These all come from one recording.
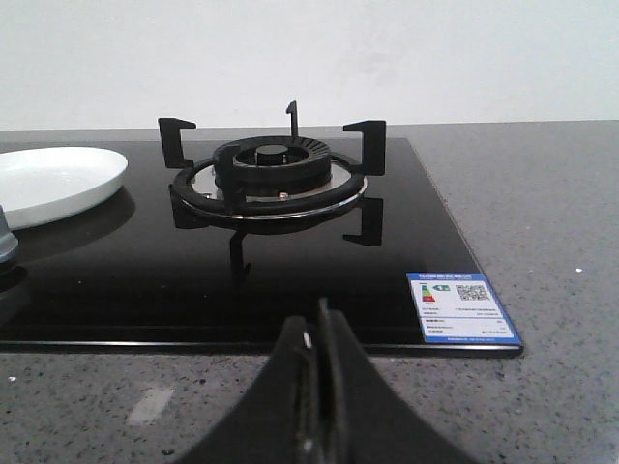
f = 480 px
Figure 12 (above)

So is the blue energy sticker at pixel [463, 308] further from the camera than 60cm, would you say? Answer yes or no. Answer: no
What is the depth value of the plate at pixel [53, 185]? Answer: Looks like 46.3cm.
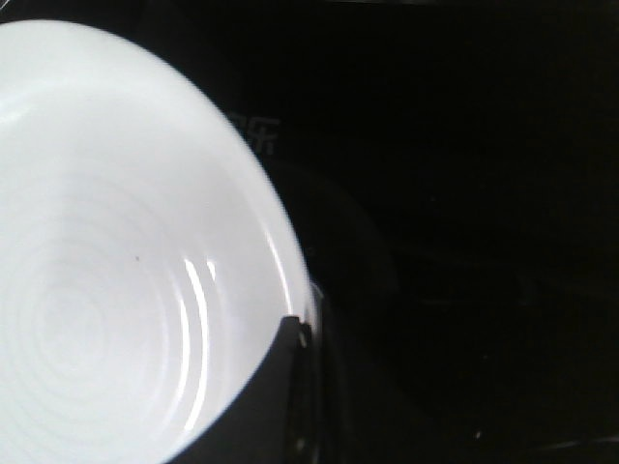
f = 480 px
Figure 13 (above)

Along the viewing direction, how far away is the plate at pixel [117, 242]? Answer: Roughly 14.4cm.
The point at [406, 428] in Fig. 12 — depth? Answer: About 6.5cm from the camera.
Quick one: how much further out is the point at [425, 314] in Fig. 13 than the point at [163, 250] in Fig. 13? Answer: 3.0cm more distance.
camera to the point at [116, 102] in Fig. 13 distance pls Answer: It's 13.1cm away.
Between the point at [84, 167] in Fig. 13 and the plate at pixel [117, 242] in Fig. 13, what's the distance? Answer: approx 2.5cm
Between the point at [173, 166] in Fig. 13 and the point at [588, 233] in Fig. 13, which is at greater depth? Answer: That's the point at [588, 233] in Fig. 13.
